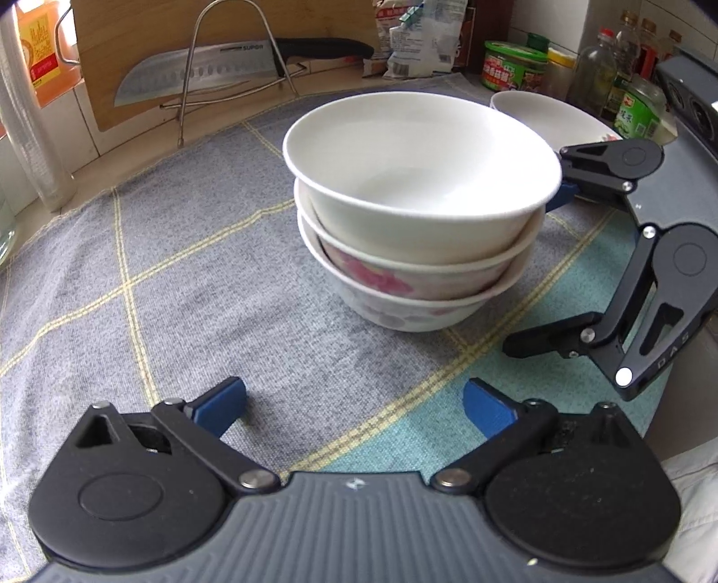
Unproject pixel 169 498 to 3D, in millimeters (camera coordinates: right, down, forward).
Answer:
(-34, 36, 47)

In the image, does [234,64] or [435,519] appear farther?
[234,64]

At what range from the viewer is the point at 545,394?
0.501 ft

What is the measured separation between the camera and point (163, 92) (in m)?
0.246

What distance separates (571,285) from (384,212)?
175 millimetres

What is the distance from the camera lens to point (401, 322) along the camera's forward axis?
13.8cm

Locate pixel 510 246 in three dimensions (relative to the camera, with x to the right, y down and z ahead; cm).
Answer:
(5.4, -2.0, 10.7)

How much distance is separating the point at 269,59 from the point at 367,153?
0.239 m

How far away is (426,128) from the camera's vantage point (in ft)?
0.518

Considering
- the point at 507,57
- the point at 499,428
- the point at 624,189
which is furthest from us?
the point at 507,57

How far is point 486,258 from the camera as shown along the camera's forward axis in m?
0.105

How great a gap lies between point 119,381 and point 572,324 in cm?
23.7

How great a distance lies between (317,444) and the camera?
141mm

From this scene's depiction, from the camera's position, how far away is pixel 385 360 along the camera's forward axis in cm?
16.4

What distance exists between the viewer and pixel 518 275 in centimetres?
12.4

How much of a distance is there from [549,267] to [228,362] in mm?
211

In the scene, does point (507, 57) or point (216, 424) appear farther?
point (507, 57)

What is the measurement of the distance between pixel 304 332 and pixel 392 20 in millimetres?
487

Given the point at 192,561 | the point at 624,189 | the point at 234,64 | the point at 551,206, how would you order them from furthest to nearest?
the point at 234,64 > the point at 551,206 > the point at 624,189 > the point at 192,561

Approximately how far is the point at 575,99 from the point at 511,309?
483 millimetres

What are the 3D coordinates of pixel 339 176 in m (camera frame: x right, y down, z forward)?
(-0.008, -0.062, 0.157)

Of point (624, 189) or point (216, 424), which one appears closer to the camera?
point (216, 424)

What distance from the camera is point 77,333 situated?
0.544 feet
